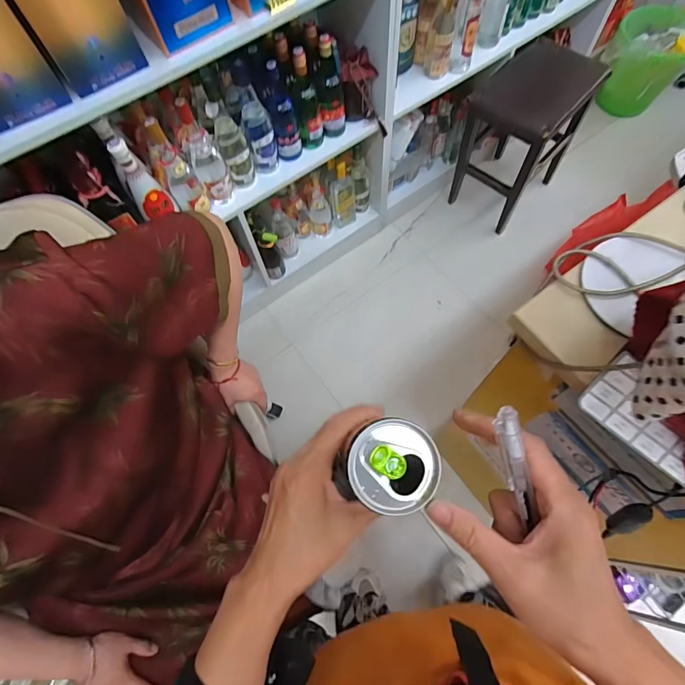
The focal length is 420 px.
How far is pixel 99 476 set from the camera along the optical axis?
49.2 cm

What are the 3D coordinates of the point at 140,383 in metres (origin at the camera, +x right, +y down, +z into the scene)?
(-0.241, 0.049, 0.500)

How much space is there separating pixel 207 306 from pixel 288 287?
889 mm

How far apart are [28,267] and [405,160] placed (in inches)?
51.58

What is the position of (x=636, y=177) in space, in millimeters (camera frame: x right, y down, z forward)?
(951, -532, 1355)

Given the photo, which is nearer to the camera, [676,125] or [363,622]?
[363,622]

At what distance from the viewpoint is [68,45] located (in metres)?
0.642

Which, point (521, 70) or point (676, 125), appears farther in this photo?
point (676, 125)

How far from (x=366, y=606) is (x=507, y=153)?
1.703 metres

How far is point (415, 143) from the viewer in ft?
4.710

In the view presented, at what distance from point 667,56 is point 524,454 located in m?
2.020

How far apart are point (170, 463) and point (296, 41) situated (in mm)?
967

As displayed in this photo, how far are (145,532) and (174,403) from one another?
17.9 centimetres

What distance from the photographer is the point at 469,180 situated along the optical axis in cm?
165.2

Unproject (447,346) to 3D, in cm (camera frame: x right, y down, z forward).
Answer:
(38.9, 1.7, 155.9)

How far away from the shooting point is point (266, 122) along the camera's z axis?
3.374 ft

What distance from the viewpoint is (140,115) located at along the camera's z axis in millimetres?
872

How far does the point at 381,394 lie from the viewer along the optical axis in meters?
1.601

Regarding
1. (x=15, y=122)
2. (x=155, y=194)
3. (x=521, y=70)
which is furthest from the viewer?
(x=521, y=70)

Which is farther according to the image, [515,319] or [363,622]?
[363,622]

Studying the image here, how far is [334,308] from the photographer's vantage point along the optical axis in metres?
1.555

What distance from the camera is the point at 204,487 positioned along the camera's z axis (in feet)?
2.235

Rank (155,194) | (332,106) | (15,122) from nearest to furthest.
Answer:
(15,122), (155,194), (332,106)
